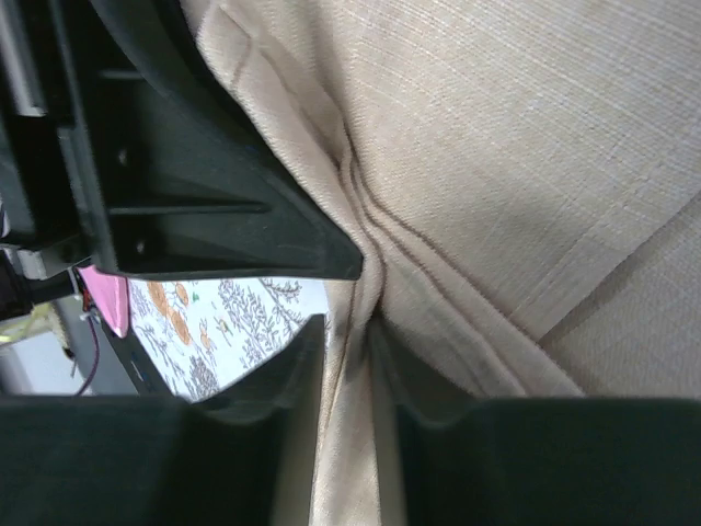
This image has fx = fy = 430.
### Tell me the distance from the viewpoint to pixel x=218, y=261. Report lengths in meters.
Roughly 0.144 meters

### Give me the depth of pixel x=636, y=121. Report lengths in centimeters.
Roughly 8.8 centimeters

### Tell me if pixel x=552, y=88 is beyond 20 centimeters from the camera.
No

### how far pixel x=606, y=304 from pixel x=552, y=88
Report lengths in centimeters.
Roughly 5.2 centimeters

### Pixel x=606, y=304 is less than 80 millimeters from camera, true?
No

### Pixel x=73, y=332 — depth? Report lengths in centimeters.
Roughly 78.3 centimeters

